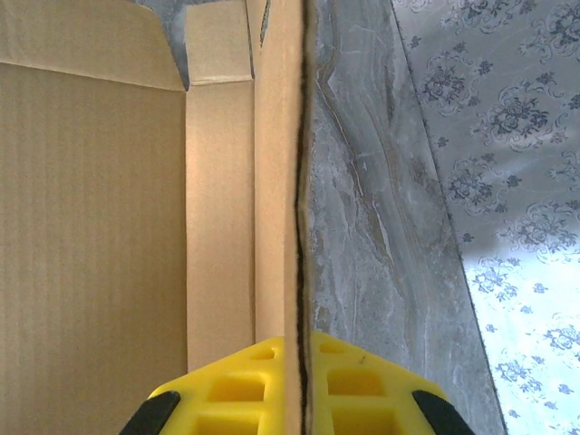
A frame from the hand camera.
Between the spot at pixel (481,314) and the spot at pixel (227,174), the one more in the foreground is the spot at pixel (227,174).
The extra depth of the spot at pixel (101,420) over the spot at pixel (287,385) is 149 millimetres.
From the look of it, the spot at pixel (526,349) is 397 millimetres from the camera.
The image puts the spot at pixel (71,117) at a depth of 207 millimetres.
